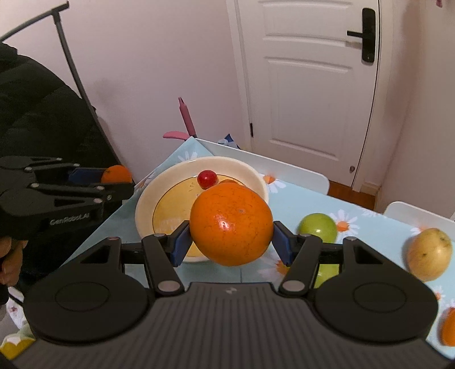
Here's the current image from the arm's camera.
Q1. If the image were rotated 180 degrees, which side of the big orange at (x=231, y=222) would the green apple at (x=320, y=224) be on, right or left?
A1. left

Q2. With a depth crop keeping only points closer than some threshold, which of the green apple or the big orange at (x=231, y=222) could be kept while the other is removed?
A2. the big orange

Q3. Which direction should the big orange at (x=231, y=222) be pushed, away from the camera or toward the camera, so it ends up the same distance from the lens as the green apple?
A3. away from the camera

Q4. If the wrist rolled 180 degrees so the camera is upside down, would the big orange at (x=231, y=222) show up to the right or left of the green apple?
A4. right

